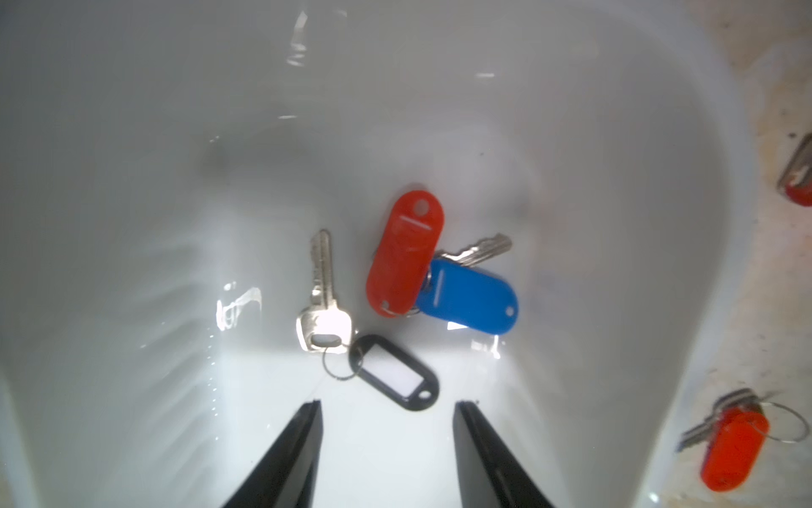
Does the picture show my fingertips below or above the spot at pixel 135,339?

below

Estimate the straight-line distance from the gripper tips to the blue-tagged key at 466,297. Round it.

2 inches

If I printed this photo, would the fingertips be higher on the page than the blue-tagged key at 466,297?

no

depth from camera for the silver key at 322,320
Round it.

5 inches

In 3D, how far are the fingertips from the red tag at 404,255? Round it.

2 inches

